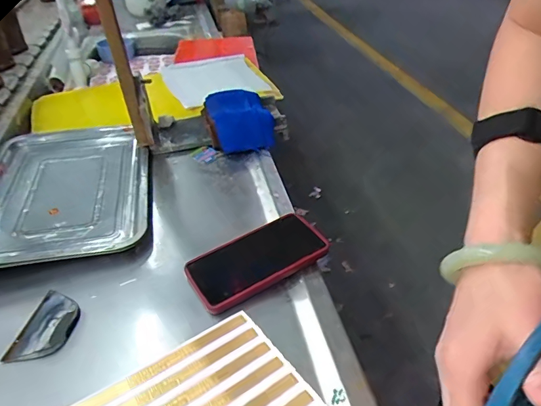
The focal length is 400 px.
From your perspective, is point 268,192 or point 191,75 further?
point 191,75

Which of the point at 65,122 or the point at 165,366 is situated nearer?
the point at 165,366

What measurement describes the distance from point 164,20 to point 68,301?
4.092ft

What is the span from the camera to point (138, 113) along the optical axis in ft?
2.16

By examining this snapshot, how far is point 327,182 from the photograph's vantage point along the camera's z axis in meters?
1.88

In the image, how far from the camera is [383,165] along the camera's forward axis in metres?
2.22

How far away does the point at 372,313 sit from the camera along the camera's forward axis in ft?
4.31

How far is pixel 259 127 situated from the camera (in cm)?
72.5

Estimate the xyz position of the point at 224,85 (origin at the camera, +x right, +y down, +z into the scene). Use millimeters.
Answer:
(-138, -353, 1197)

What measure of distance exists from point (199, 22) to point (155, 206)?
4.064 feet

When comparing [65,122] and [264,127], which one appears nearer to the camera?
[264,127]

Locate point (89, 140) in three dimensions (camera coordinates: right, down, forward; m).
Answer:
(-0.336, -0.115, 0.726)

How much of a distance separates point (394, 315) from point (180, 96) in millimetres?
928

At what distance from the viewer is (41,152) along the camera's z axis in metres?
0.69

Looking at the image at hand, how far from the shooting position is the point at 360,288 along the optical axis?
141.3 cm

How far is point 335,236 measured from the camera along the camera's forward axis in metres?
1.59

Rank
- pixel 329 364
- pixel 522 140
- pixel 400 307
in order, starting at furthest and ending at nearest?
pixel 400 307 → pixel 329 364 → pixel 522 140

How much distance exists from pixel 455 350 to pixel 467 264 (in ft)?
0.20

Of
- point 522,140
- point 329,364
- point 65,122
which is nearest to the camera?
point 522,140

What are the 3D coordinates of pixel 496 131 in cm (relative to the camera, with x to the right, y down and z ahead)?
(17.7, -5.7, 32.8)

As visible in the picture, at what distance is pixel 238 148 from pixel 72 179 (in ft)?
0.91

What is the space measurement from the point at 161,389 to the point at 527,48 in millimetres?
372

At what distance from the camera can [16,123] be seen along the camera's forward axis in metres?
0.79
